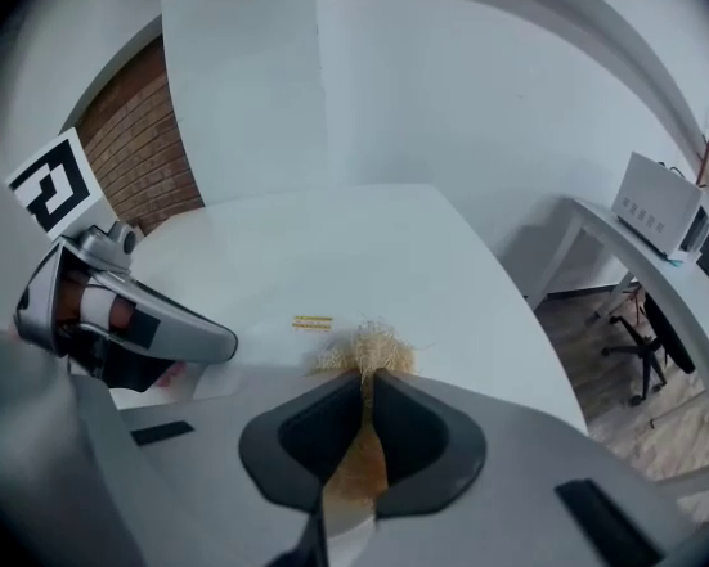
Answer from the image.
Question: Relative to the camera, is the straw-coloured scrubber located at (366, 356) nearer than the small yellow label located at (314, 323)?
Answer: Yes

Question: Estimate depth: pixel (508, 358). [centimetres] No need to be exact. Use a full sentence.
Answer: In camera coordinates, pixel (508, 358) has a depth of 12 centimetres.

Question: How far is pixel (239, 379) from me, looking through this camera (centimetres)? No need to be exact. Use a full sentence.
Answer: In camera coordinates, pixel (239, 379) has a depth of 13 centimetres.

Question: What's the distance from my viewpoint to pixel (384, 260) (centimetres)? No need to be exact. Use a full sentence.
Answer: The estimated depth of pixel (384, 260) from the camera is 22 centimetres.

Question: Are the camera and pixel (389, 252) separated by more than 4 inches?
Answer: Yes

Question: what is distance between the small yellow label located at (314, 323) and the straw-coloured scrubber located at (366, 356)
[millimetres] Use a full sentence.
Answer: In the real scene, the small yellow label located at (314, 323) and the straw-coloured scrubber located at (366, 356) are separated by 68 millimetres, point to point.

